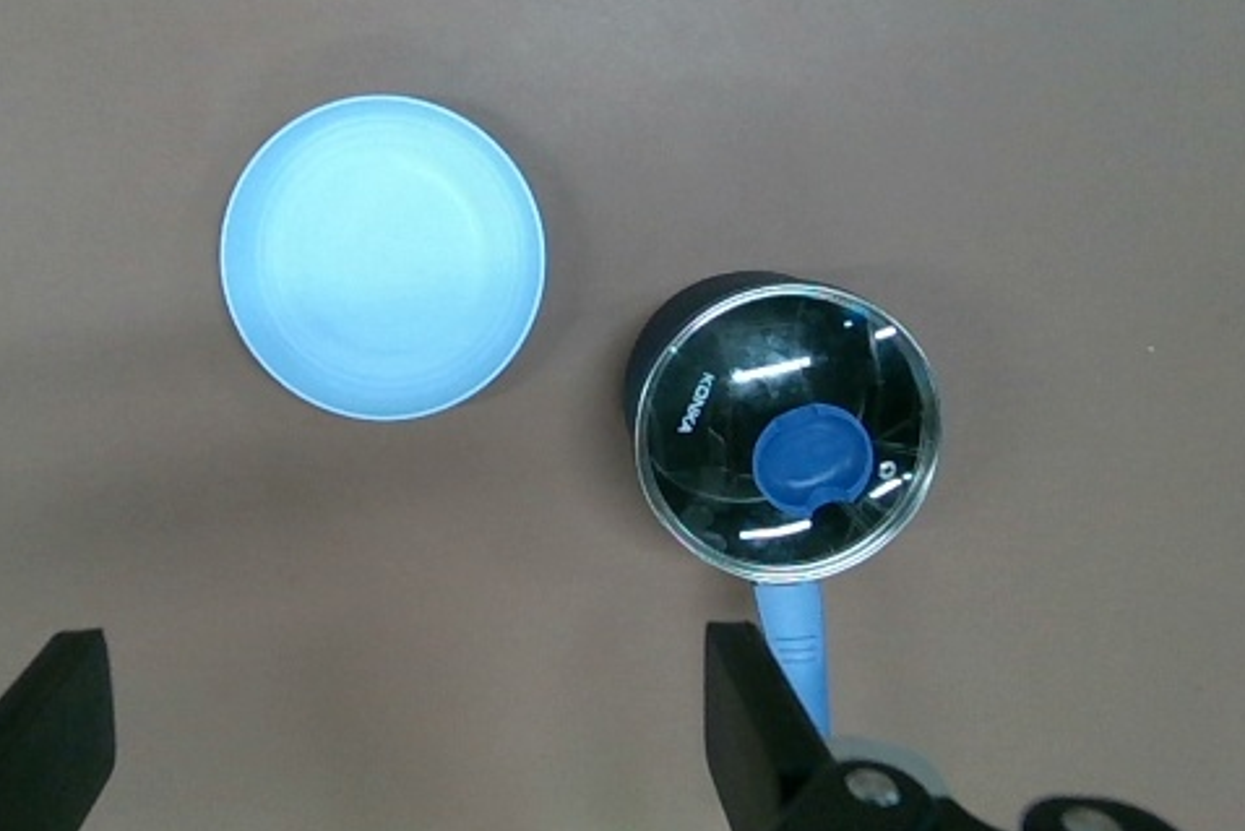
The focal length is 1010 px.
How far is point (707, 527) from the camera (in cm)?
57.1
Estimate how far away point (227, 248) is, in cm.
62.3
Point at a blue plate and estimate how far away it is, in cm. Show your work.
Pixel: (386, 256)
Opposite edges: (220, 257), (545, 257)
Size in the image = 545 - 220 = 325 px
Physical size ~ 20.1 cm
Distance from the camera = focal length * physical size / size in the image = 1010 * 20.1 / 325 = 62.5 cm
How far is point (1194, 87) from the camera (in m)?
0.61
